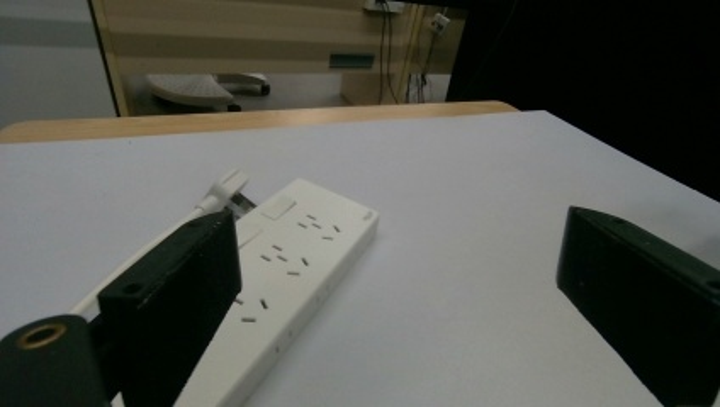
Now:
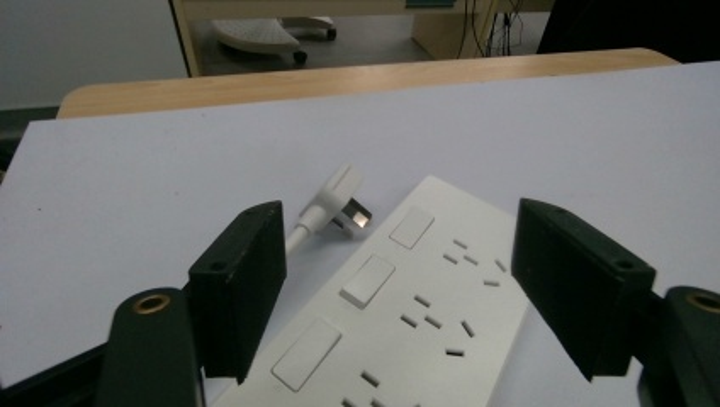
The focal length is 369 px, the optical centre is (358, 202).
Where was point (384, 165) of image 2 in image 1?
[273, 176]
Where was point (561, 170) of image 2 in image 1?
[407, 179]
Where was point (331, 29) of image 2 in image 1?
[265, 85]
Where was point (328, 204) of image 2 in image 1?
[219, 194]
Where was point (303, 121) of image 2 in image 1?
[212, 147]
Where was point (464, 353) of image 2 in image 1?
[299, 273]
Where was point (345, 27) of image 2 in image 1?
[279, 84]
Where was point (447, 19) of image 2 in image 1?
[370, 78]
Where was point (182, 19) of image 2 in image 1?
[116, 72]
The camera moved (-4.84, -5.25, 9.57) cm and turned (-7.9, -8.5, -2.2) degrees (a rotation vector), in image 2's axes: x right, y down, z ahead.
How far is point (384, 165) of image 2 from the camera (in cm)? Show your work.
Same point in image 1: (273, 176)
Lens distortion: small
With the camera's turn undone = (273, 176) rotated by (7.9, 8.5, 2.2) degrees = (330, 123)
Parallax in x = 330 - 384 = -54 px
Pixels from centre = 330 - 358 = -28 px
Depth = (focal length × move right - pixels from centre × move ahead) / parallax = (369 × (-4.84) - (-28) × 9.57) / (-54) = (-1785.96 - (-267.96)) / (-54) = -1518 / (-54) = 28.1 cm
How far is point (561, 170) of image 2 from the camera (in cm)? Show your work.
Same point in image 1: (407, 179)
Lens distortion: small
With the camera's turn undone = (407, 179) rotated by (7.9, 8.5, 2.2) degrees = (468, 129)
Parallax in x = 468 - 561 = -93 px
Pixels from centre = 468 - 358 = 110 px
Depth = (focal length × move right - pixels from centre × move ahead) / parallax = (369 × (-4.84) - 110 × 9.57) / (-93) = (-1785.96 - 1052.7) / (-93) = -2838.66 / (-93) = 30.5 cm
